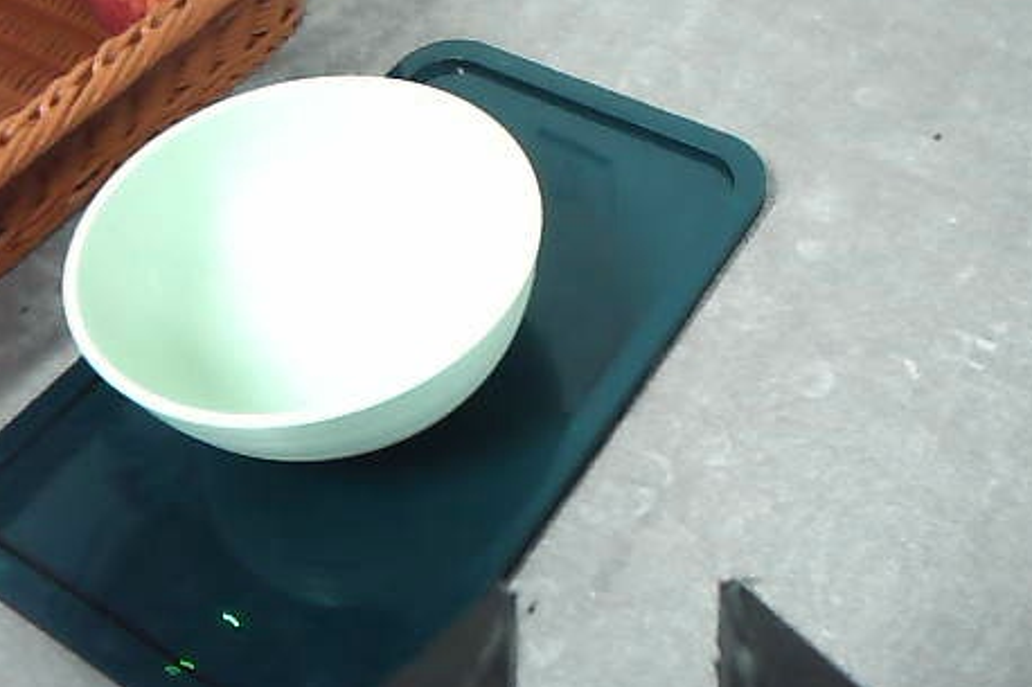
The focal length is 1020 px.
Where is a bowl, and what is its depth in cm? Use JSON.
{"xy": [303, 273], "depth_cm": 33.8}
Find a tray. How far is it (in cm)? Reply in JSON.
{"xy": [246, 591], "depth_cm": 29.2}
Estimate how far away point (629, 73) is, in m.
0.42
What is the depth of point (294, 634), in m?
0.28
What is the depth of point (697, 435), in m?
0.32
